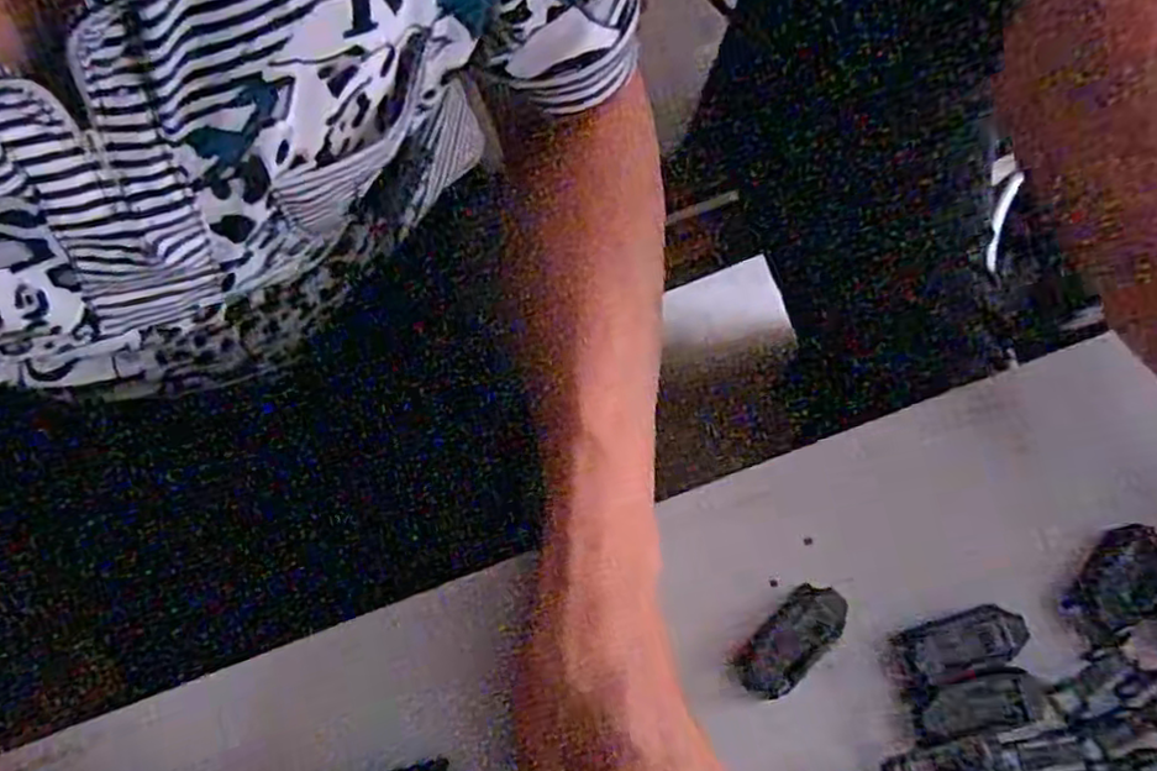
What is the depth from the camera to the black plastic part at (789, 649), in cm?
30.9
